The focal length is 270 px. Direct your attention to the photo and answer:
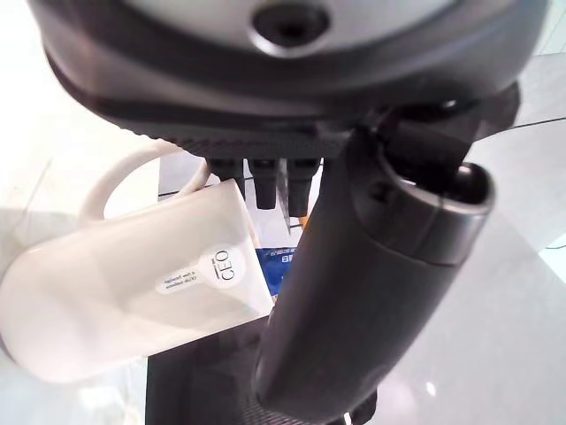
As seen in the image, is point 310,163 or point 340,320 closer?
point 340,320

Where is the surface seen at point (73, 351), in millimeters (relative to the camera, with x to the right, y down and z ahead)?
(-88, 54, 110)

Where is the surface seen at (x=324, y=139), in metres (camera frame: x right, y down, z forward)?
(0.009, -0.019, 0.062)

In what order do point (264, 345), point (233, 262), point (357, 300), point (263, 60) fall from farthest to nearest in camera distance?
point (233, 262), point (264, 345), point (357, 300), point (263, 60)

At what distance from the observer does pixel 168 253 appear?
0.376ft

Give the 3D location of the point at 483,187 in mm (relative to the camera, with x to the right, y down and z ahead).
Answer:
(41, -7, 56)

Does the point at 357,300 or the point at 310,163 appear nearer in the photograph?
the point at 357,300

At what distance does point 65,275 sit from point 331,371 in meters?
0.110

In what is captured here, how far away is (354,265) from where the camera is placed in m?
0.060

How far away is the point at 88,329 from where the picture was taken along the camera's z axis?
0.110m

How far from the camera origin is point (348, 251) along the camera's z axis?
0.198ft

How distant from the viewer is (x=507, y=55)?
0.146 ft

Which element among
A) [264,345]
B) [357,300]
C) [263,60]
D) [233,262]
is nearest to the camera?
[263,60]

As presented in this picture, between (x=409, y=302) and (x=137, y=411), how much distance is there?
225 millimetres

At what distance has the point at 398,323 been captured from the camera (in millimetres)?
64

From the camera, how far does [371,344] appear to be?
0.068 m

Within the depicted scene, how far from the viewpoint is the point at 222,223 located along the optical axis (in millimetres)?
121

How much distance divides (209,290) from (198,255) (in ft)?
0.054

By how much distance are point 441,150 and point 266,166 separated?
0.269ft

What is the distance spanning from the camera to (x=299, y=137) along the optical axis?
0.059 meters

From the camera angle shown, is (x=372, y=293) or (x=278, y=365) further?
(x=278, y=365)

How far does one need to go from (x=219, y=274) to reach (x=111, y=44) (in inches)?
3.60
